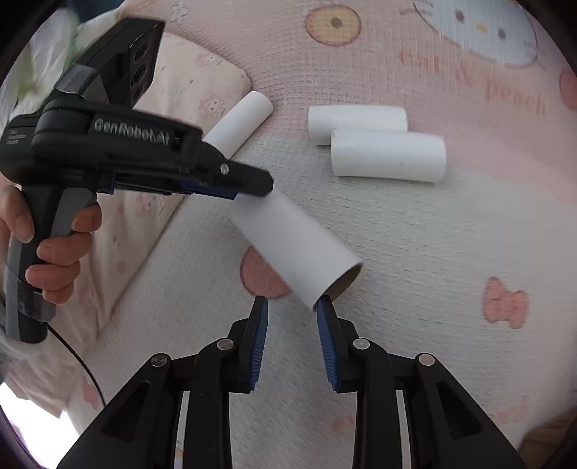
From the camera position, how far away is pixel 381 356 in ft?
0.21

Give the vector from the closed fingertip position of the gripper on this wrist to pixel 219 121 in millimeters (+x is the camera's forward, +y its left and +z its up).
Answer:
(116, 91, 192)

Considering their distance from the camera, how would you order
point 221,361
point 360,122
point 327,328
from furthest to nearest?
point 360,122, point 327,328, point 221,361

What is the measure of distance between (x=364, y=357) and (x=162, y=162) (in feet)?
0.35

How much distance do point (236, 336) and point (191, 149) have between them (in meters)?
0.08

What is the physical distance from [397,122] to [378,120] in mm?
21

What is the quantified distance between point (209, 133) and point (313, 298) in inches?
9.20

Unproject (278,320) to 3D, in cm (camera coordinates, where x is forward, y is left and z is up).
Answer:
(16.5, 0.8, -6.0)

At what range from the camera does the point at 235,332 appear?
85 mm

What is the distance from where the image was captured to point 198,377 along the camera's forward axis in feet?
0.18

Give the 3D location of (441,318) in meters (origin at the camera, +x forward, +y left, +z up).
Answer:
(0.127, -0.110, -0.055)

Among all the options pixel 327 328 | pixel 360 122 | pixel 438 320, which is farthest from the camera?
pixel 360 122

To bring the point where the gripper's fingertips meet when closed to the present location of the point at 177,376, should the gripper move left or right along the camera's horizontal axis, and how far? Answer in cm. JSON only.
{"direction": "left", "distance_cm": 3.9}

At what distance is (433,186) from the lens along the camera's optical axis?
183 millimetres

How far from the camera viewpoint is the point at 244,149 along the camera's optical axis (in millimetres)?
278

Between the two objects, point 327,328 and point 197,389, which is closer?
point 197,389

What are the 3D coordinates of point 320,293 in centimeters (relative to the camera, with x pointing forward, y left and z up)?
(11.8, -1.7, -2.7)

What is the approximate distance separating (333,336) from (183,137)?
10.6 cm

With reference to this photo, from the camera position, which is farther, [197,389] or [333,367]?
[333,367]

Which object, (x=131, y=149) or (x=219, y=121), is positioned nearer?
(x=131, y=149)

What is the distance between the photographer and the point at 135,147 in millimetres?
67

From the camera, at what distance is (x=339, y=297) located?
6.28 inches

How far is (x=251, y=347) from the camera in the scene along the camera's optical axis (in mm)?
75

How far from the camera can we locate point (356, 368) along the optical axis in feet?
0.22

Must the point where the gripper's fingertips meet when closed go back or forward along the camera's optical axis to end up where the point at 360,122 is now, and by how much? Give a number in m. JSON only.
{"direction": "forward", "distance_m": 0.078}

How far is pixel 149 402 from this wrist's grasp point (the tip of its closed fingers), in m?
0.10

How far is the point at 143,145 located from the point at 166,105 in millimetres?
235
